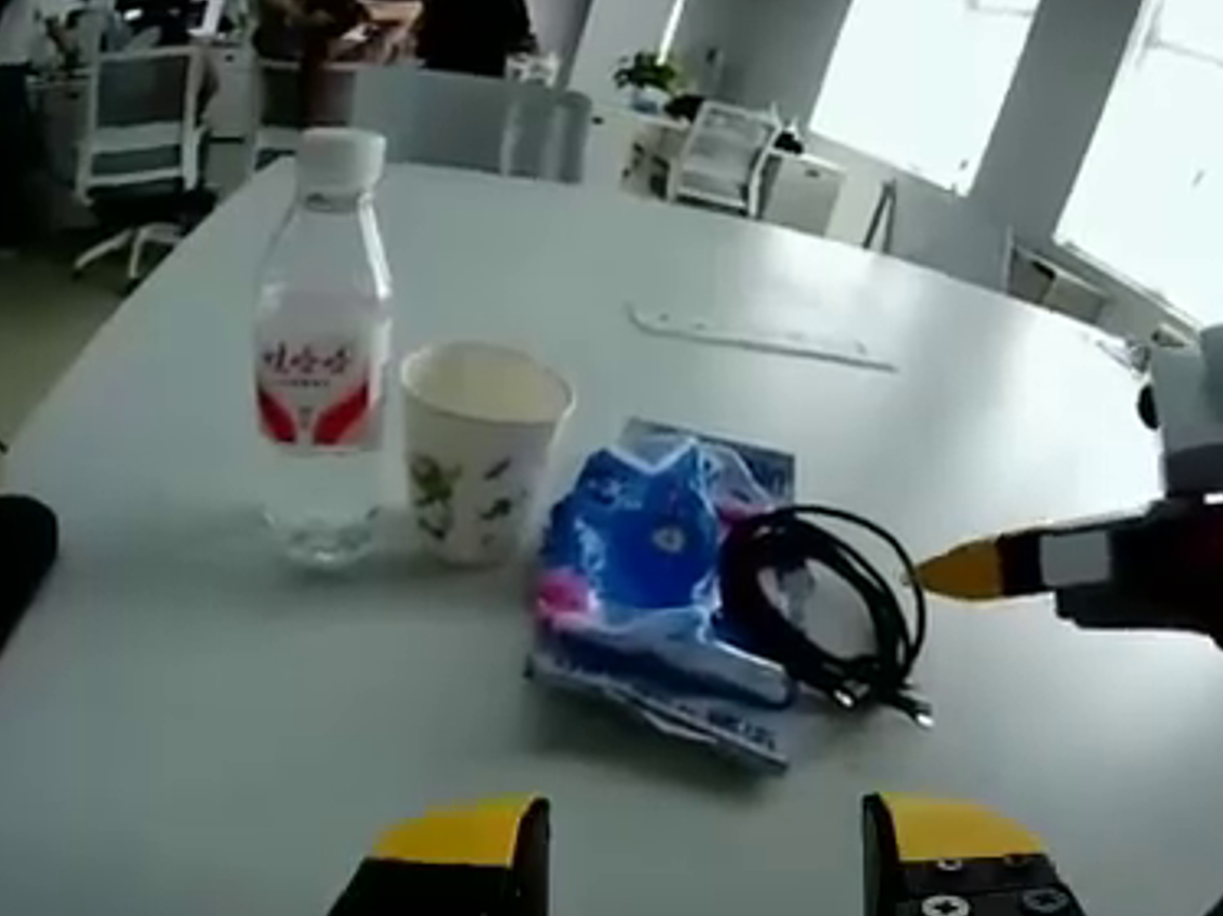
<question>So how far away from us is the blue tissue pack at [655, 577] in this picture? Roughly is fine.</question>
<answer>About 12 in</answer>
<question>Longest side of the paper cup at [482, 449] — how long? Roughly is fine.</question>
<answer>About 4 in</answer>
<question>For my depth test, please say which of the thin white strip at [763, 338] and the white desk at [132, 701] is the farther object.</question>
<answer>The thin white strip</answer>
